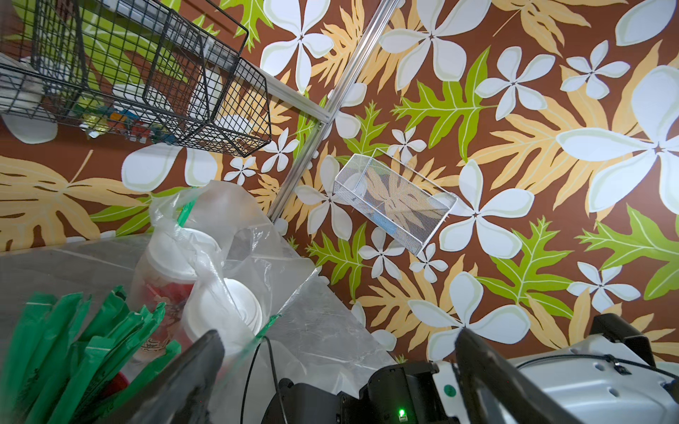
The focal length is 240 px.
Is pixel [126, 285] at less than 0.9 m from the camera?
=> yes
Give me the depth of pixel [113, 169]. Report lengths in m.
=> about 0.416 m
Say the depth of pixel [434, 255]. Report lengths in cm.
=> about 64.4 cm
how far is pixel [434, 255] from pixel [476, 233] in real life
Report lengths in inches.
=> about 4.6 in
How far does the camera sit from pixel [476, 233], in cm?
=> about 59.3 cm
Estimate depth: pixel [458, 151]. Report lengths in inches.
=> about 23.7 in
